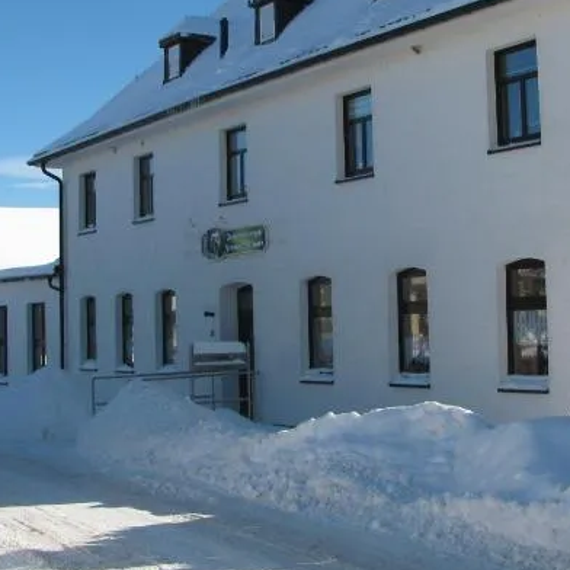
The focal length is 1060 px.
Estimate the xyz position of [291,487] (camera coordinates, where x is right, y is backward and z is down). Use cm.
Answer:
(6, -1027, 194)

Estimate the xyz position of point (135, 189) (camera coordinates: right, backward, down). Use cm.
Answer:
(-315, -2238, -201)

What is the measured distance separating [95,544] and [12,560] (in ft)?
2.38

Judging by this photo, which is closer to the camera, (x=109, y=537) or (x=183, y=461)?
(x=109, y=537)

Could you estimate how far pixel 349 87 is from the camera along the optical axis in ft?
53.3

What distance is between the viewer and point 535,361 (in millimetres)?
13463

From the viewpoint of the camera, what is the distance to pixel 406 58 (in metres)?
15.1

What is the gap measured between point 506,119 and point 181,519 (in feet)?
23.5

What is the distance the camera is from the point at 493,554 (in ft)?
25.1

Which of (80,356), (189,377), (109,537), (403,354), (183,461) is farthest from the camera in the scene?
(80,356)

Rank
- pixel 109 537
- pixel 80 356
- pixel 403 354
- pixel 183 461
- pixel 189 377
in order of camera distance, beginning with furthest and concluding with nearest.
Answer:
1. pixel 80 356
2. pixel 189 377
3. pixel 403 354
4. pixel 183 461
5. pixel 109 537

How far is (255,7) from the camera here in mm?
19907

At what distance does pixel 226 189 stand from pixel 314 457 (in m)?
9.47

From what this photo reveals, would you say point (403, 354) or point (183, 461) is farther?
point (403, 354)

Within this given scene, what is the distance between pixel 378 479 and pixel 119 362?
13842mm

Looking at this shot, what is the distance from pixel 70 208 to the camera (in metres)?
25.2

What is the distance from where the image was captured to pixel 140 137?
22.0 metres

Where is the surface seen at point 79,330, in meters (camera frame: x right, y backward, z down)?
(-4.73, -24.49, 1.05)

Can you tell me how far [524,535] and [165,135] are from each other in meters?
15.0

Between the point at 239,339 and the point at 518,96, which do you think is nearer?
the point at 518,96

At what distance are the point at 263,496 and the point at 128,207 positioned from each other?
13179mm

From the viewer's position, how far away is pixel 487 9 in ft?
43.5

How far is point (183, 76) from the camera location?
22.4 m
